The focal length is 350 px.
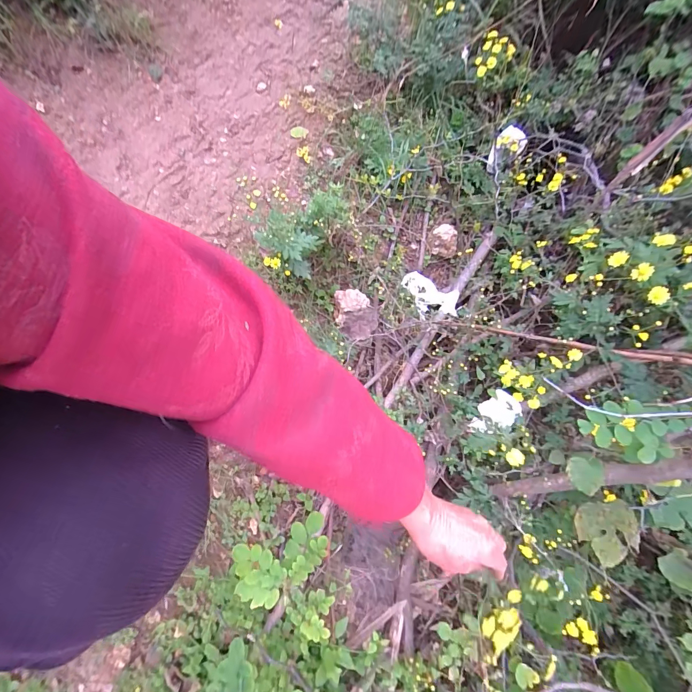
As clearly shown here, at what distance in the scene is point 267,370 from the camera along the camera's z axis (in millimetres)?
220

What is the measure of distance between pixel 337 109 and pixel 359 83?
136 millimetres

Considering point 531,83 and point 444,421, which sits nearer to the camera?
point 444,421

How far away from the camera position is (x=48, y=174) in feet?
0.44

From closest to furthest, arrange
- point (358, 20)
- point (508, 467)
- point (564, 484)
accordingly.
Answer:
point (564, 484), point (508, 467), point (358, 20)

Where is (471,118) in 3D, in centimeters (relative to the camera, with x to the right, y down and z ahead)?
(28.7, -52.1, 80.2)

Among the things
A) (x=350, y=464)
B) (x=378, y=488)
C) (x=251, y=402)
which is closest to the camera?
(x=251, y=402)

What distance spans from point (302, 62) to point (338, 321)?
66.0 cm

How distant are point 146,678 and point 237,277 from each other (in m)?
0.57

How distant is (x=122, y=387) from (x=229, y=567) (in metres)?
0.45

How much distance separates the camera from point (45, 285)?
0.443 feet

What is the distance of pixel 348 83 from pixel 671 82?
605 millimetres

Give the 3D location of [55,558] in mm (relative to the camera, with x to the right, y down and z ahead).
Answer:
(-129, 94, 156)

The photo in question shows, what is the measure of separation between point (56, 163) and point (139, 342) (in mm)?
76

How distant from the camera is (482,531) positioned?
0.38m

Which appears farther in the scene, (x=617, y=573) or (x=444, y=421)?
(x=617, y=573)

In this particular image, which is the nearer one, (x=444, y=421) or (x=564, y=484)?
(x=564, y=484)

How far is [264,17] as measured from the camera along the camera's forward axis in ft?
2.81

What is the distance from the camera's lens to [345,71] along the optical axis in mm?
828

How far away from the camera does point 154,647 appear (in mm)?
483

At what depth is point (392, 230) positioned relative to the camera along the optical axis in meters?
0.73

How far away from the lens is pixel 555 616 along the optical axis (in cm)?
67.4

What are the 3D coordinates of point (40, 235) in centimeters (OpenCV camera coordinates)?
(-11.3, -4.1, 13.0)
